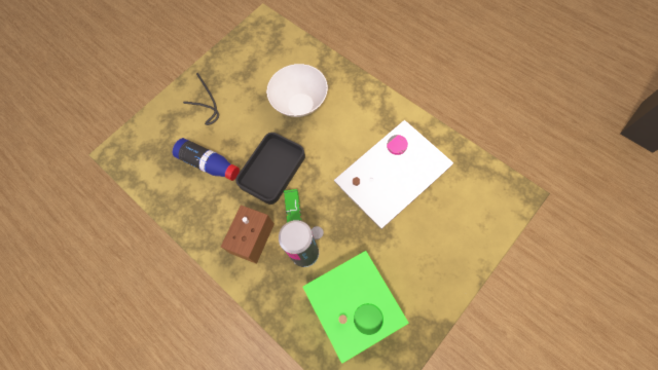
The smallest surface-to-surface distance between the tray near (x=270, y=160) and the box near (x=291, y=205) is 0.6 cm.
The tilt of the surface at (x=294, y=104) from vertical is 88 deg.
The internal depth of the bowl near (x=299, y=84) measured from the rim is 5.6 cm.
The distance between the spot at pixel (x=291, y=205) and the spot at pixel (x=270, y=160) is 11.5 cm.
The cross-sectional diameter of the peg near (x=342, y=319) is 1.3 cm.
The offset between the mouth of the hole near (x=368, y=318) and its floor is 2.5 cm.
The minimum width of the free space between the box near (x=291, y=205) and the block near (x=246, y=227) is 2.7 cm.
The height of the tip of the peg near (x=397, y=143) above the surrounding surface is 0.9 cm.
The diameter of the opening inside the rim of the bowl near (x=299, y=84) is 12.0 cm.
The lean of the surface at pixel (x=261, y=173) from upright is 90 deg.
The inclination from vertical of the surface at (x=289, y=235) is 90 deg.
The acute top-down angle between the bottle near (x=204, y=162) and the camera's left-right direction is 27 deg.
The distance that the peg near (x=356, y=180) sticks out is 0.7 cm.
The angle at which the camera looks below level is 68 deg.
